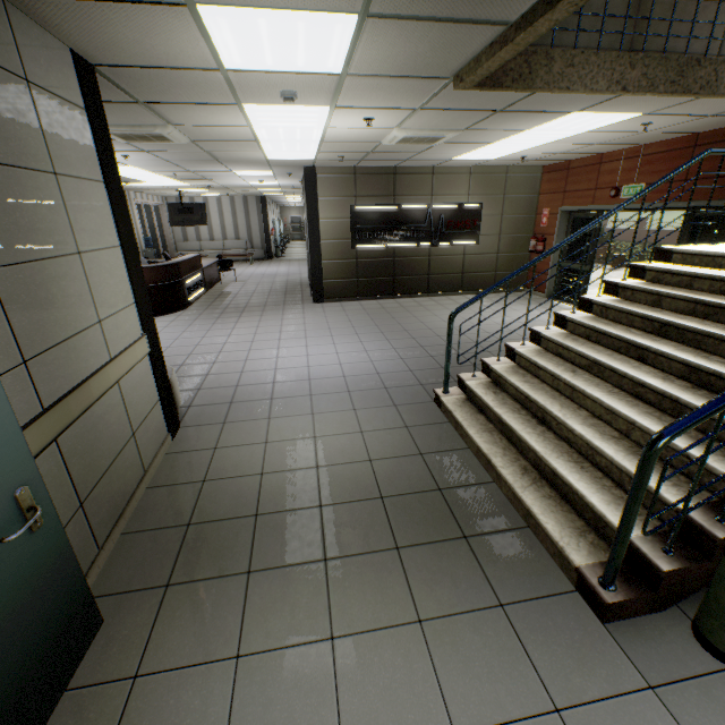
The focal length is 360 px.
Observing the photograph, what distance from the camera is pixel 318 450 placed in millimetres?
3607

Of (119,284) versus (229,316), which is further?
(229,316)

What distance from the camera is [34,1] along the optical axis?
2.01 metres

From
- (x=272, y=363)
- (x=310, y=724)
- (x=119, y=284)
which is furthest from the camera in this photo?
(x=272, y=363)

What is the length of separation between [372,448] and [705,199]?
681 cm

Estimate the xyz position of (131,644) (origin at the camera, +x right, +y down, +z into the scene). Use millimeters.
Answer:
(-1264, 1543, 1987)

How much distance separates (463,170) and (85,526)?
33.1ft

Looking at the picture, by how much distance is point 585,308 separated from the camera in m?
4.25

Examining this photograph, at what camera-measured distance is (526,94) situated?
3.77 m

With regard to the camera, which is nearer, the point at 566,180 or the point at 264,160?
the point at 264,160

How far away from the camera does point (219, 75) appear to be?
309cm

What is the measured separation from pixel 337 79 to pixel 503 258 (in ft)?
26.9

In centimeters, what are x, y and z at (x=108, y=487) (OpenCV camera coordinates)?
(-183, 90, 261)

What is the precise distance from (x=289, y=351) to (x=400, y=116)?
12.5ft

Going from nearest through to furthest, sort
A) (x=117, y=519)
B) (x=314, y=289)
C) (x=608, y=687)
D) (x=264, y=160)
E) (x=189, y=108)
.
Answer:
(x=608, y=687) → (x=117, y=519) → (x=189, y=108) → (x=264, y=160) → (x=314, y=289)

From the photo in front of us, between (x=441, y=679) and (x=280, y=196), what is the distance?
857 inches

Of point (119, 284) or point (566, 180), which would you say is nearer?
point (119, 284)

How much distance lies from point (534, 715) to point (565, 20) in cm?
536

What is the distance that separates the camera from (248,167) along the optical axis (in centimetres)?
853

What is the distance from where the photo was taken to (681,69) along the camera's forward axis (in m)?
3.49

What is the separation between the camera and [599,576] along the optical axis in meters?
2.10

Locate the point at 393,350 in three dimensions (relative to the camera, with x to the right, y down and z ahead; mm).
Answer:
(536, -205, 6242)

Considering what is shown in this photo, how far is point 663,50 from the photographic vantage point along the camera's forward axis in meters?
3.65
